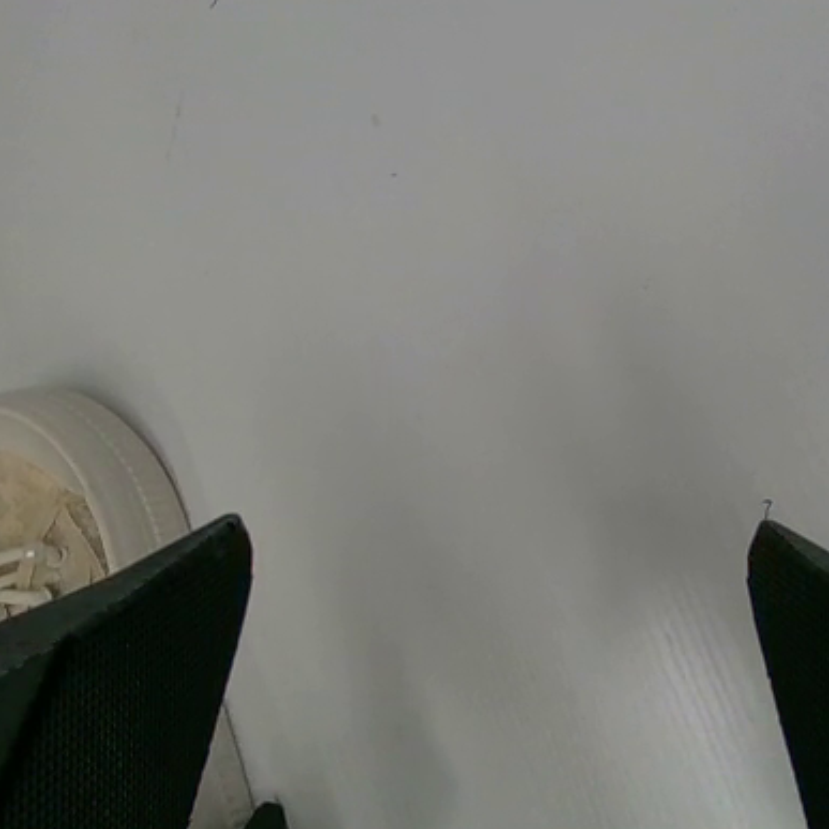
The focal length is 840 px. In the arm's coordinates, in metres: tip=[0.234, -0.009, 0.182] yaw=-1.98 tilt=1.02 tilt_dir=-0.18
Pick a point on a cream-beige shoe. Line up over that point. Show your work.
Cream-beige shoe: pixel (58, 498)
Spot straight below the gripper: (664, 529)
Error right in the picture ≈ -0.242 m
Error up in the picture ≈ 0.011 m
Picture right, in the arm's axes = (cos(yaw), sin(yaw)) = (cos(-1.98), sin(-1.98)) = (-0.398, -0.917)
Picture up, in the arm's axes = (-sin(yaw), cos(yaw)) = (0.917, -0.398)
Move = error right * picture right + error up * picture up = -0.242 * (-0.398, -0.917) + 0.011 * (0.917, -0.398) = (0.106, 0.218) m
Goal = tip + move = (0.234, -0.009) + (0.106, 0.218) = (0.340, 0.209) m
Distance to move = sqrt(0.106^2 + 0.218^2) = 0.242 m
Already lined up (within 0.02 m)? 0.242 >= 0.02, so no
